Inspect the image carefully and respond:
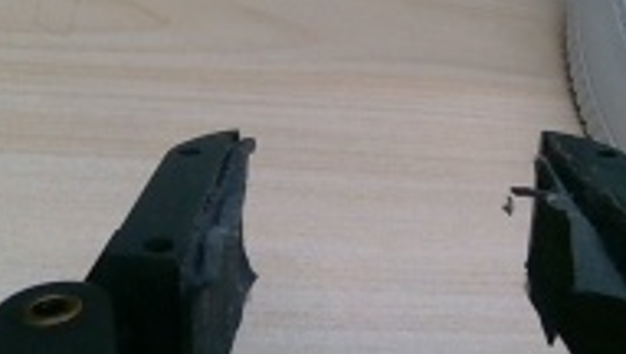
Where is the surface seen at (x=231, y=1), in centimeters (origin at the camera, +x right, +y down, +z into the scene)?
(-2.3, -5.0, 20.0)

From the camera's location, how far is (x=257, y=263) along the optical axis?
0.478 ft

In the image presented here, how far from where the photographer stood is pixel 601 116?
187 mm

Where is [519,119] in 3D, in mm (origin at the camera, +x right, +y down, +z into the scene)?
(57, -16, 193)

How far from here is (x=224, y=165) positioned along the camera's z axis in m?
0.095

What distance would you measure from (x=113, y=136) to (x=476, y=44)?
112 millimetres

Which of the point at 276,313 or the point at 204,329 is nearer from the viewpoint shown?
the point at 204,329

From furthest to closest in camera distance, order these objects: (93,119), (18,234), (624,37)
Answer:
(624,37) > (93,119) > (18,234)

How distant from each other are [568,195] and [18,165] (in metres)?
0.110

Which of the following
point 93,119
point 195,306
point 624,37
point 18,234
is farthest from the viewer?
point 624,37

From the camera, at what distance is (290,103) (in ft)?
0.584

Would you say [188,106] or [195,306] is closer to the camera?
[195,306]

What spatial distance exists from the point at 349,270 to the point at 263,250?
0.018 m

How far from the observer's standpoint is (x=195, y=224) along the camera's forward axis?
0.261 feet

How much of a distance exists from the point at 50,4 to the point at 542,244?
0.142 metres

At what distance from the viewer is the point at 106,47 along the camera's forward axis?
178 mm

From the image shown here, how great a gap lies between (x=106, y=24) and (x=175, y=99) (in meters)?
0.032

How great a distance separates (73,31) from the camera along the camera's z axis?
179mm

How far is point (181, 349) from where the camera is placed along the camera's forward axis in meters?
0.074

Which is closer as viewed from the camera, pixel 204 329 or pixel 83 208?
pixel 204 329

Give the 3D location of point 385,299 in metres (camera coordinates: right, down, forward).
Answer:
(0.015, 0.025, 0.146)

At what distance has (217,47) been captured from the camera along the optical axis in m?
0.186

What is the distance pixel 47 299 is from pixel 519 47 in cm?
17.8
